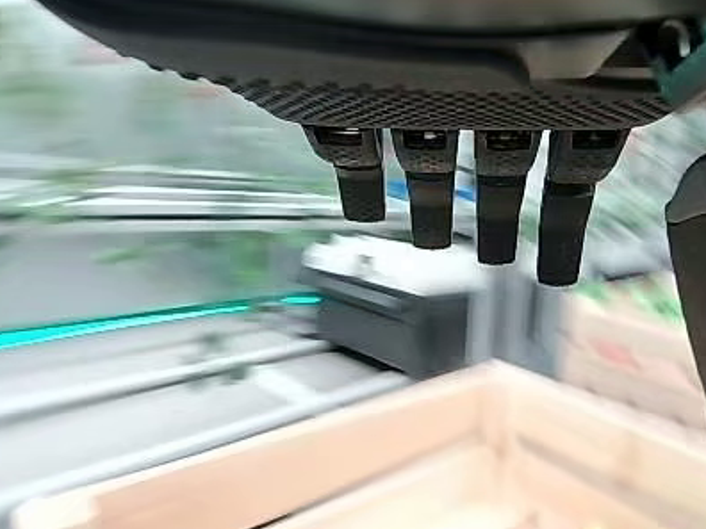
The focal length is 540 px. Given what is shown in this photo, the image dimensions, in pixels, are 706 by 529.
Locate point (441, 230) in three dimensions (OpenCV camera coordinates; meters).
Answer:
(0.030, -0.011, 0.178)

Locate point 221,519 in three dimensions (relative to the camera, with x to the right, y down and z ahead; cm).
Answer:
(-7.9, 15.7, 34.6)

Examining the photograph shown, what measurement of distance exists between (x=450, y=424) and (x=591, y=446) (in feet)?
0.40

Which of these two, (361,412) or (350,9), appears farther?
(361,412)

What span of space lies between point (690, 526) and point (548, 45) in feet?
1.39

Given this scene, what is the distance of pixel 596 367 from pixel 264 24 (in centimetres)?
79.5

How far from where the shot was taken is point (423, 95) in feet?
0.27

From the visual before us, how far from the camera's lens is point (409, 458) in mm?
422

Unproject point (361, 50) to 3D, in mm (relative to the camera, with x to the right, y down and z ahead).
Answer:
(1, -24, 63)

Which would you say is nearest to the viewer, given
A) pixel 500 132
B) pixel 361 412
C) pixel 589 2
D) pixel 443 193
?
pixel 589 2

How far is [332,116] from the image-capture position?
0.10 m

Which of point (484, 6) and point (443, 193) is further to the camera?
point (443, 193)

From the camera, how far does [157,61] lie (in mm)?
71

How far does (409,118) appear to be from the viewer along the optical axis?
3.63 inches

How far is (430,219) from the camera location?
0.17 meters

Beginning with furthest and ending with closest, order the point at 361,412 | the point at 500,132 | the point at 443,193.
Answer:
the point at 361,412
the point at 443,193
the point at 500,132

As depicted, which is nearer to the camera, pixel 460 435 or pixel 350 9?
pixel 350 9

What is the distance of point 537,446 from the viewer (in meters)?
0.46

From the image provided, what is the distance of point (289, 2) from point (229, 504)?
1.133ft

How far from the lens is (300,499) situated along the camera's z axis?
373mm

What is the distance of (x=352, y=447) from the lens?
1.293ft

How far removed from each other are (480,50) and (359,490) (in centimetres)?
38.8

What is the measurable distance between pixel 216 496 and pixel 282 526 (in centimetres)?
5.5
